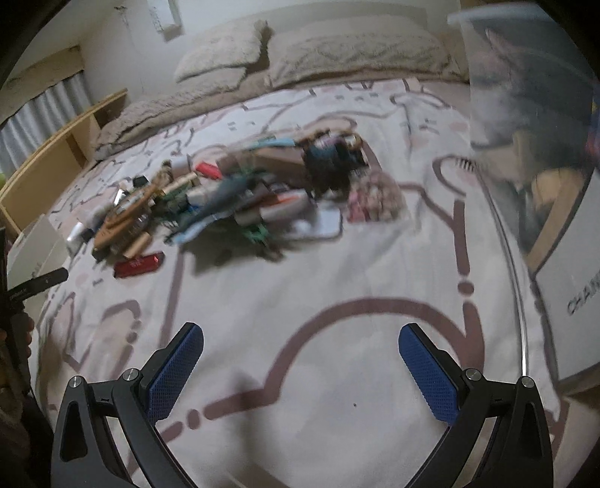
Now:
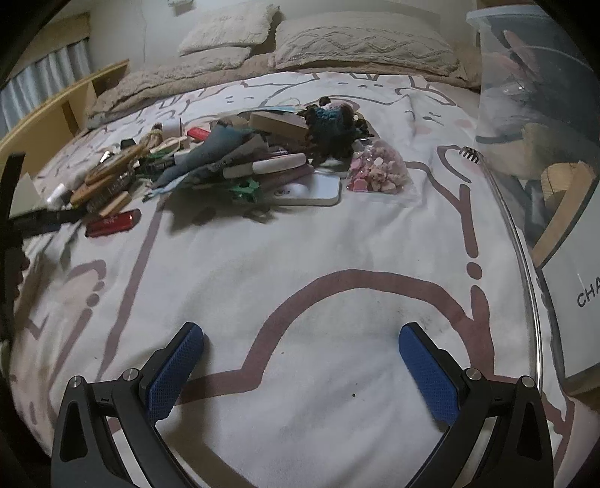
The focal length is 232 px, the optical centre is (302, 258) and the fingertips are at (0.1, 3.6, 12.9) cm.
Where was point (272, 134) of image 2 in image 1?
[275, 171]
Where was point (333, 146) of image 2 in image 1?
[331, 181]
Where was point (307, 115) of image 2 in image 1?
[305, 149]
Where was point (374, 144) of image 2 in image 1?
[369, 175]
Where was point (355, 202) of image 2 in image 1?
[354, 233]
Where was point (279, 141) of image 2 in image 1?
[283, 178]
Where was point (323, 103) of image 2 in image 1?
[318, 135]
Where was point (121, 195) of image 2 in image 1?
[142, 237]
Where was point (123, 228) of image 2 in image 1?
[150, 270]
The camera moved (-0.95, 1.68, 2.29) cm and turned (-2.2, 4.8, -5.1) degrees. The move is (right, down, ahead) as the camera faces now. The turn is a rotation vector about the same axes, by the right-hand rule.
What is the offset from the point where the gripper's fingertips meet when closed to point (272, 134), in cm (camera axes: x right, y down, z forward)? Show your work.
Same point in image 1: (275, 171)
Lens distortion: too large to triangulate
Estimated depth ≈ 19.9 cm
Right of the camera ≈ -2.9 cm
Down from the camera ≈ -11.9 cm
From the fingertips = (right, down, depth) - fingertips = (-2.9, -11.9, 19.9) - (0.1, 3.6, 12.9) = (-3.0, -15.5, 7.0) cm
Is that point where the fingertips would close? no
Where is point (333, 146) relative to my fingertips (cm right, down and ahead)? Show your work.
Same point in image 1: (331, 181)
Lens distortion: too large to triangulate
Estimated depth ≈ 17.1 cm
Right of the camera ≈ 2.6 cm
Down from the camera ≈ -9.0 cm
From the fingertips = (right, down, depth) - fingertips = (2.6, -9.0, 17.1) - (0.1, 3.6, 12.9) = (2.5, -12.6, 4.2) cm
Is that point where the fingertips would close? no
